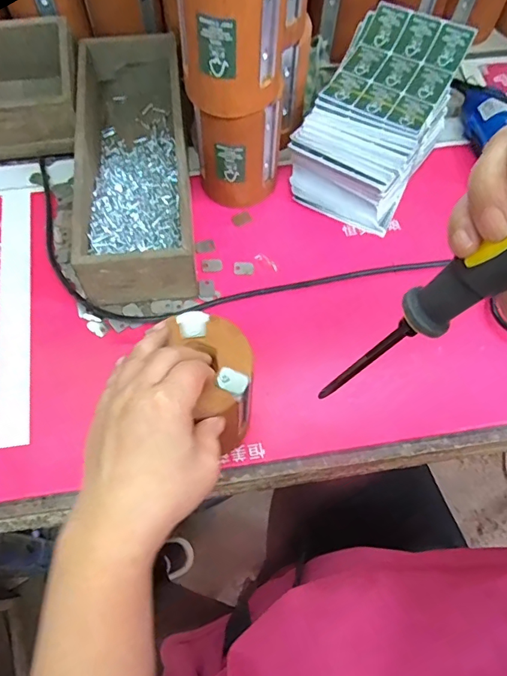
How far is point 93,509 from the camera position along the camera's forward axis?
8.60 inches

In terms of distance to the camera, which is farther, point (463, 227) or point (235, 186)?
point (235, 186)

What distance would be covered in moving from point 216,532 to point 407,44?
87.5cm

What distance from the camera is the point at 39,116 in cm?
49.7

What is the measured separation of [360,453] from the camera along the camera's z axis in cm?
38.6

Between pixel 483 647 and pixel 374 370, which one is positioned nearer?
pixel 483 647

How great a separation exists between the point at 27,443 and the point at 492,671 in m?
0.358

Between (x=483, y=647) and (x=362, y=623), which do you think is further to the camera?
(x=362, y=623)

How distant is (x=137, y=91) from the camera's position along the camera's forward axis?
1.902 ft

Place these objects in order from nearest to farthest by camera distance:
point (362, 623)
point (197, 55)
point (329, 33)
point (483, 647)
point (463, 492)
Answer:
point (483, 647), point (362, 623), point (197, 55), point (329, 33), point (463, 492)

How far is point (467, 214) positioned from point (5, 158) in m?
0.509

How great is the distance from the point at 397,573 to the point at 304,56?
0.464m

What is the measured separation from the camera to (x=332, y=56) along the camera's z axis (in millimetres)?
617

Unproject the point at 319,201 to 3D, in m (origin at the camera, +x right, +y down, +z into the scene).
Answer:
(0.067, -0.133, 0.513)

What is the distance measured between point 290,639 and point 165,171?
0.441 metres

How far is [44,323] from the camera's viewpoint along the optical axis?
44.0cm

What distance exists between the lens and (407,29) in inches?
20.99

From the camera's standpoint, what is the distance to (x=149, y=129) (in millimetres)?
558

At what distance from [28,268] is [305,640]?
41.8cm

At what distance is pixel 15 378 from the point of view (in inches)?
16.15

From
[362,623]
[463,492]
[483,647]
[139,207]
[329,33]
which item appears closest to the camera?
[483,647]

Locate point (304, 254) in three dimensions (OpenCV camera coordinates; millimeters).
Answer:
(51, -77, 490)

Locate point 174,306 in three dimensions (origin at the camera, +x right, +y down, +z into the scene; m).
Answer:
(-0.075, -0.025, 0.447)
